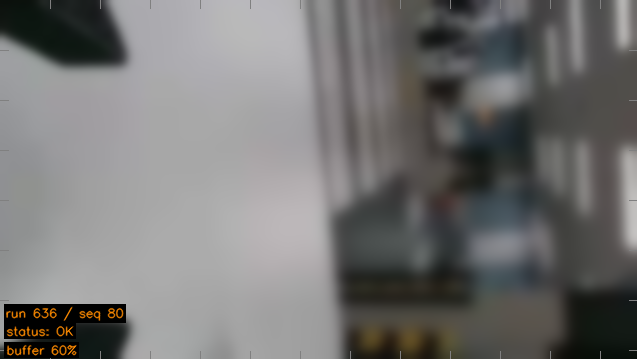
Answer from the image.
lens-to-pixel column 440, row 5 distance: 8571 mm
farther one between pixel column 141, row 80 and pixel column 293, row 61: pixel column 293, row 61
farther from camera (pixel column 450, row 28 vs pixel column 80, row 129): pixel column 450, row 28
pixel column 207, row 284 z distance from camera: 329 mm
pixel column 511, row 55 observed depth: 13434 mm
